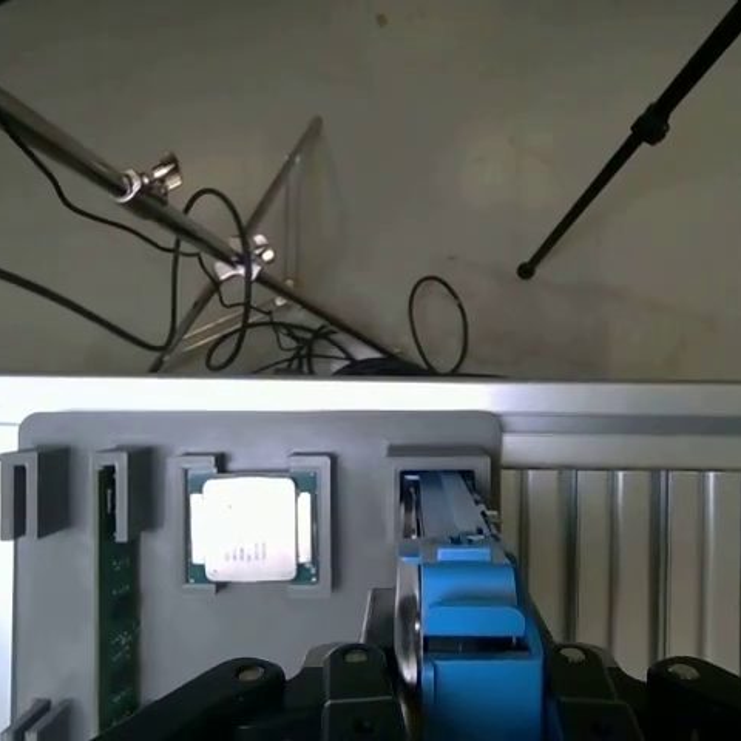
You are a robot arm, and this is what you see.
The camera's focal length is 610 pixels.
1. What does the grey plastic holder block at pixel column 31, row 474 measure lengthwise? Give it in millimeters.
35
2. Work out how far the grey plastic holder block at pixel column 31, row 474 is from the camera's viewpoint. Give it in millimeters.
238
